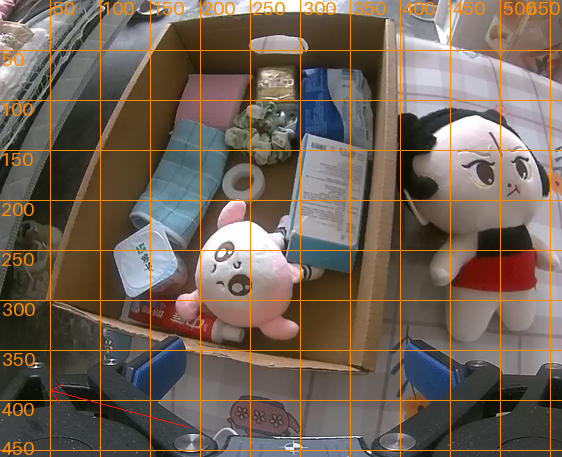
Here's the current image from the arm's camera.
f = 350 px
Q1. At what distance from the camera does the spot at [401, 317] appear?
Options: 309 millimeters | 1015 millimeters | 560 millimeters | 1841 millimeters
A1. 309 millimeters

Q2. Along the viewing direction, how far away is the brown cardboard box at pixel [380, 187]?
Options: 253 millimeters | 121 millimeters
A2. 253 millimeters

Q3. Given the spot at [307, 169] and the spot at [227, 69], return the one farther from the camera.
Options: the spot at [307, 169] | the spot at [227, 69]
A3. the spot at [227, 69]

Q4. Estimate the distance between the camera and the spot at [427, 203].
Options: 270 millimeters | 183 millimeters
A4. 270 millimeters

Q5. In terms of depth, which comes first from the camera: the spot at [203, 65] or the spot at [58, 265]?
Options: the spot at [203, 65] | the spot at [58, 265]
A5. the spot at [58, 265]

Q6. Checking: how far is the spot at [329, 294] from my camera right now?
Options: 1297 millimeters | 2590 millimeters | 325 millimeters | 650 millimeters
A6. 325 millimeters

